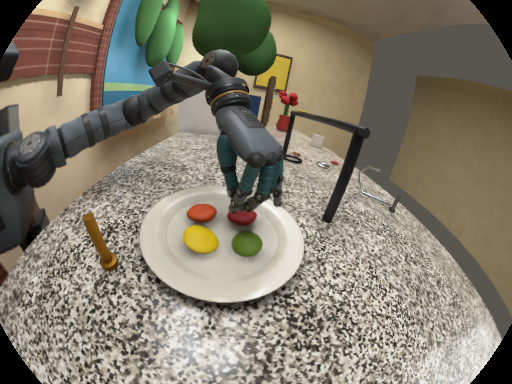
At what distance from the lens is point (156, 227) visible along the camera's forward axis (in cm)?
22.7

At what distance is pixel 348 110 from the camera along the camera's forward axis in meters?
3.923

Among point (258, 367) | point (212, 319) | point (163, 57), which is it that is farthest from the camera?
point (163, 57)

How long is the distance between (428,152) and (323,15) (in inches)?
197.88

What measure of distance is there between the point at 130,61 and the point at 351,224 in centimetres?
319.4

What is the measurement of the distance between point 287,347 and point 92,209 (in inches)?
15.31

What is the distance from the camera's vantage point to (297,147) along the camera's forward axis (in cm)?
101.9

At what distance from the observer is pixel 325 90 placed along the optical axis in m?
3.678

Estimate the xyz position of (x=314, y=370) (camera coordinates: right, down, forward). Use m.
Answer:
(0.059, 0.180, 0.101)

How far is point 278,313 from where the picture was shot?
0.539 feet

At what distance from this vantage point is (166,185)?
365mm

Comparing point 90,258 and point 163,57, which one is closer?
point 90,258

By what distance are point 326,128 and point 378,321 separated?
15.652 ft

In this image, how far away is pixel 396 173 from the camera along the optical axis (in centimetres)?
488.8

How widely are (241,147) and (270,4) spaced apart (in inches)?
203.38

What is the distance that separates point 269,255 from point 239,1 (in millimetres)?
1117

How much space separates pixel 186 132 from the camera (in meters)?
0.896

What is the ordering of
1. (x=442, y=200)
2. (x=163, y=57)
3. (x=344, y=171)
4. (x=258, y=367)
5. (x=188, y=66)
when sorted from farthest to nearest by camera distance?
(x=442, y=200) > (x=163, y=57) > (x=344, y=171) > (x=188, y=66) > (x=258, y=367)

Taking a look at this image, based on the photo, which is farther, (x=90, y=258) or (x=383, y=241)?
(x=383, y=241)

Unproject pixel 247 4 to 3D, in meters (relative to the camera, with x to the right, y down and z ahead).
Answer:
(-0.045, -0.986, 0.524)

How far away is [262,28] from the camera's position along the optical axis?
66.8 centimetres

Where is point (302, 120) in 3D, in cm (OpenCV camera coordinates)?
(119.0, -182.9, 407.1)

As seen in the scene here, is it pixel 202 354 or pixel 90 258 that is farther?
pixel 90 258
